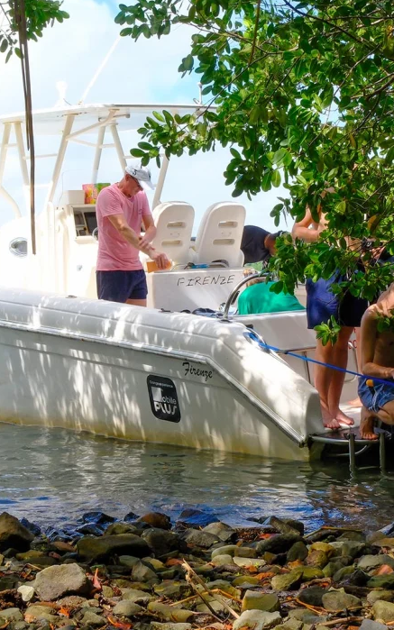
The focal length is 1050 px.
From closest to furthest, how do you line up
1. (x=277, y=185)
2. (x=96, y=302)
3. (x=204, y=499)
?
1. (x=277, y=185)
2. (x=204, y=499)
3. (x=96, y=302)

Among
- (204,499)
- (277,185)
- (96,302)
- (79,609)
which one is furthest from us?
(96,302)

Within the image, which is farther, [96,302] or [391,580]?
[96,302]

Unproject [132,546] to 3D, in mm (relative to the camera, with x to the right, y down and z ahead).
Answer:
(-341, 1217, 5491)

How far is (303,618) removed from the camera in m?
4.30

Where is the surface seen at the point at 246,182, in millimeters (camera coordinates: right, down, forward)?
(273, -730, 5772)

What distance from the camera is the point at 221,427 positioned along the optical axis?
8.46 metres

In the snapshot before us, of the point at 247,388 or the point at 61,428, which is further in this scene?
the point at 61,428

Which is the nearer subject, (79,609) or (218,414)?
(79,609)

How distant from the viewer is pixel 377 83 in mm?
5691

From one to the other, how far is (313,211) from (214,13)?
1159 millimetres

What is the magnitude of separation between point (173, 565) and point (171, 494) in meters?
2.17

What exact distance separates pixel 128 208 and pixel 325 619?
6201 mm

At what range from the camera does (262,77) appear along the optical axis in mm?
6201

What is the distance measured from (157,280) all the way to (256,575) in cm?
578

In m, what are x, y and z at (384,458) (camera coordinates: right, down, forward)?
(1.38, 1.06, 7.72)

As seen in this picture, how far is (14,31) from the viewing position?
7434 mm

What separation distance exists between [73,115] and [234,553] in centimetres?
681

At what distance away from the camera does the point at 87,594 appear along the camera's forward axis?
472 centimetres

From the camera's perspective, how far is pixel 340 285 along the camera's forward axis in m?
5.94

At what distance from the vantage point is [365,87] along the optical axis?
5590mm

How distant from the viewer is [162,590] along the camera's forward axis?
481cm

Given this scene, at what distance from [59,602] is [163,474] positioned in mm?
3516
